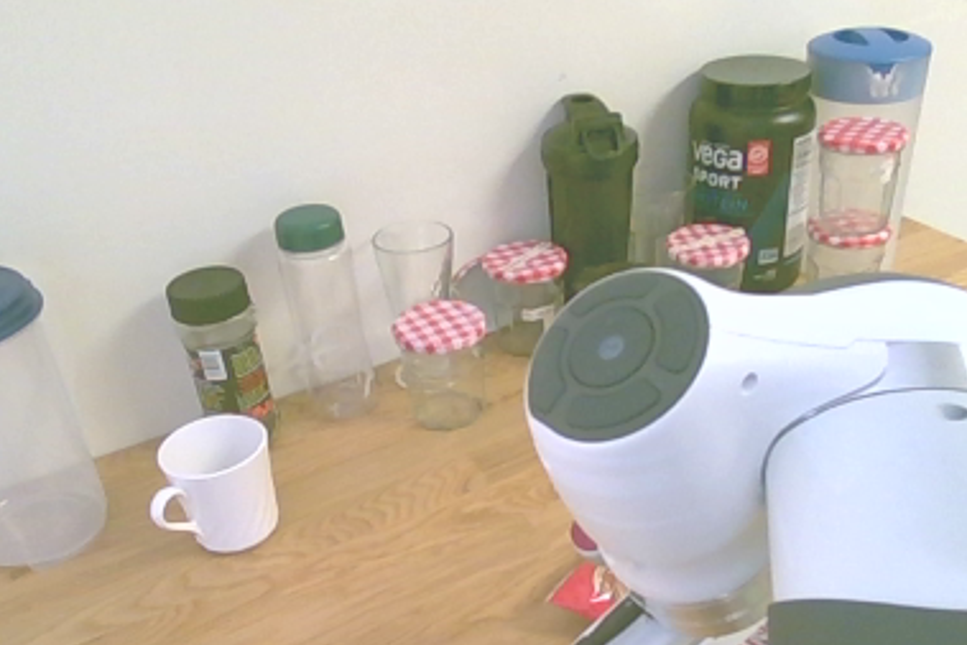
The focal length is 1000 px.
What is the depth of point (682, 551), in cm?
38.0
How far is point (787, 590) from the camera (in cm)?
33.6
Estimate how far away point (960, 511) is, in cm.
30.6
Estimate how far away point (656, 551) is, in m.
0.380
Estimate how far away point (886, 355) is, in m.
0.336
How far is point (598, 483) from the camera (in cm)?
34.6
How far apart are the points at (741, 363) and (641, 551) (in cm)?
8.9
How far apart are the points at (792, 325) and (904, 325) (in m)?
0.038
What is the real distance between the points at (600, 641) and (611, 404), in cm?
17.0
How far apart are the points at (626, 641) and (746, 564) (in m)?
0.091
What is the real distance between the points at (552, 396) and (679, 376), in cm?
4.8
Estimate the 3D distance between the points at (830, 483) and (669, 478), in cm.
5.3
